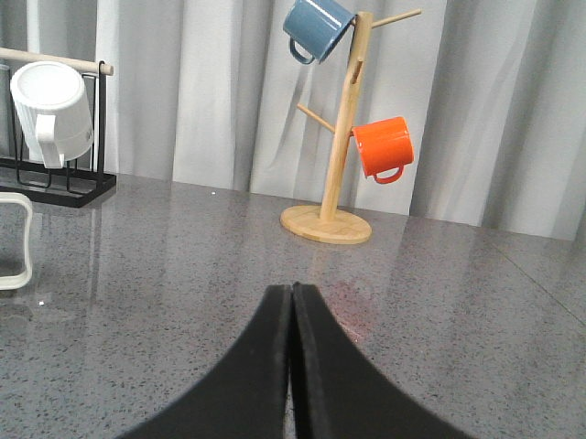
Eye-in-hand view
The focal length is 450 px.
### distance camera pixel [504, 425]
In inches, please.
12.2 in

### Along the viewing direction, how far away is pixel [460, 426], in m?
0.302 m

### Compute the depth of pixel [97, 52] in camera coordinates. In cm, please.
68.3 cm

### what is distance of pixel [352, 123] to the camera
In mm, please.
608 mm

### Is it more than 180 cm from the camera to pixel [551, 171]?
no

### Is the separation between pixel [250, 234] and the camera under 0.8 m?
yes

